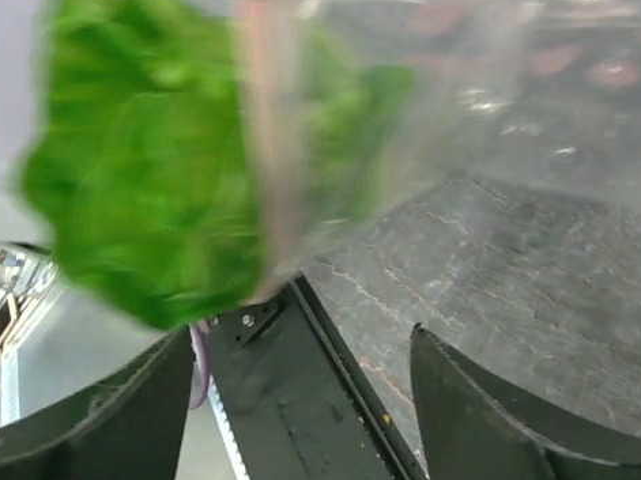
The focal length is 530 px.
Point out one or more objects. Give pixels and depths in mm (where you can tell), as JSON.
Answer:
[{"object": "lettuce", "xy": [140, 158], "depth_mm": 149}, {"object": "pink strip", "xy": [270, 131]}]

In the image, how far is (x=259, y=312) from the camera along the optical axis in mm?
494

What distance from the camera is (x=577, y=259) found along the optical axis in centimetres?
33.8

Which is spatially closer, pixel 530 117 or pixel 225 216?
pixel 225 216

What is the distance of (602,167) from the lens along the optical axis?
35.1cm

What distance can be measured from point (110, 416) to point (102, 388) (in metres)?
0.014

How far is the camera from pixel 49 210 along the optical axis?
14.9 centimetres

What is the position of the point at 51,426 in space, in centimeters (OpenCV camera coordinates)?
(-4.2, 2.9, 8.0)

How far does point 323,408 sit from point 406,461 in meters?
0.082

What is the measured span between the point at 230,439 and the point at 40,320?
0.503 metres

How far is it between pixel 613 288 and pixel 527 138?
0.131 metres

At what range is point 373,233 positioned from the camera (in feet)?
1.484

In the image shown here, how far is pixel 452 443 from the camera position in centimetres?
10.5

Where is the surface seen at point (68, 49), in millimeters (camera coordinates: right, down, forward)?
(-66, -50, 140)

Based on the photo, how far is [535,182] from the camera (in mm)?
377

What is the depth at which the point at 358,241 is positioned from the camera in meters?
0.458

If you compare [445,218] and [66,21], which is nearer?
[66,21]

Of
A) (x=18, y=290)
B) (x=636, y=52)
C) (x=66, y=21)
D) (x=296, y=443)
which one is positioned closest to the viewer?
(x=66, y=21)
